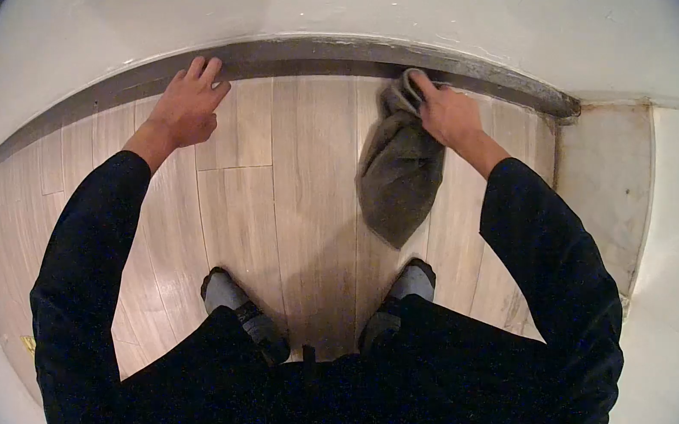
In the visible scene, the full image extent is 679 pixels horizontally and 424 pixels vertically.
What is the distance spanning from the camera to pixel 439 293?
0.560 metres

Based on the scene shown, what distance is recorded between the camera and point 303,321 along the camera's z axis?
52.9cm

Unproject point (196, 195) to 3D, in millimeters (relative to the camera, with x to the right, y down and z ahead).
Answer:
(-272, -34, 453)

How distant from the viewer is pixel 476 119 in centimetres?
35.7

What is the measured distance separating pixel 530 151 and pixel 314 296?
60.4cm

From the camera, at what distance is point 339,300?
53.0 centimetres

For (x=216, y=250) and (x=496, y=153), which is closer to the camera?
(x=496, y=153)

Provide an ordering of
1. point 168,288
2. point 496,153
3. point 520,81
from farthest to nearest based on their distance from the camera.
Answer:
point 168,288 > point 520,81 > point 496,153

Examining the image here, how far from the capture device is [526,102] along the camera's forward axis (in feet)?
1.534

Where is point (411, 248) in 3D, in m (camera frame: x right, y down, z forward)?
(0.146, 0.074, 0.520)

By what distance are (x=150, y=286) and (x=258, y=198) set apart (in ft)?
1.148

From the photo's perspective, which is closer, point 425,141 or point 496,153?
point 496,153

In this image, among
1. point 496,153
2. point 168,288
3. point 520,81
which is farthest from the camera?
point 168,288

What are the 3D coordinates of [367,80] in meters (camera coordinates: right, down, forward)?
(0.050, -0.242, 0.442)

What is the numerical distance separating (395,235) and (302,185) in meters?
0.203

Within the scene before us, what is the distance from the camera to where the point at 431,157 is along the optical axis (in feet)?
1.470

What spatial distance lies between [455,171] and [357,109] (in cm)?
23.0

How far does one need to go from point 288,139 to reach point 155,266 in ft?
1.323

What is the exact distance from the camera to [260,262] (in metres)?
0.495

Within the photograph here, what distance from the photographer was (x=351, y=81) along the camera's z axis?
1.440ft

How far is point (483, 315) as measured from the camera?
58.9cm

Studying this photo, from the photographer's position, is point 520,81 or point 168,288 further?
point 168,288

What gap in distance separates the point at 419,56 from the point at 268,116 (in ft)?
0.912
